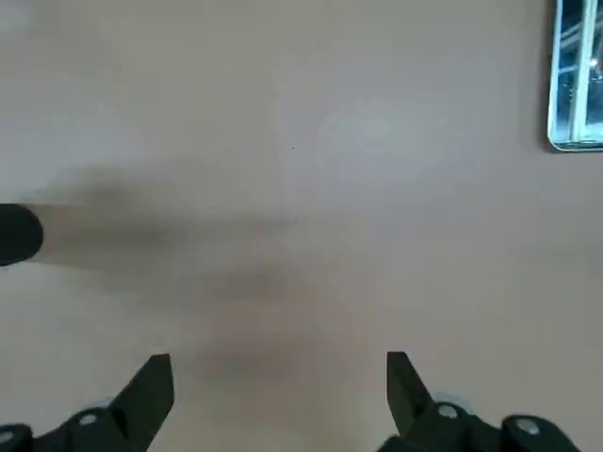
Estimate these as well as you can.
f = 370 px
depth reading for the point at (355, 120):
546 mm
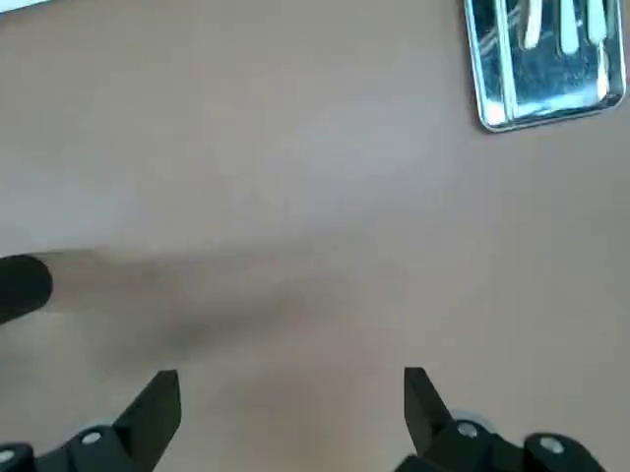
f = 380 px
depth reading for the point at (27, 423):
639 mm
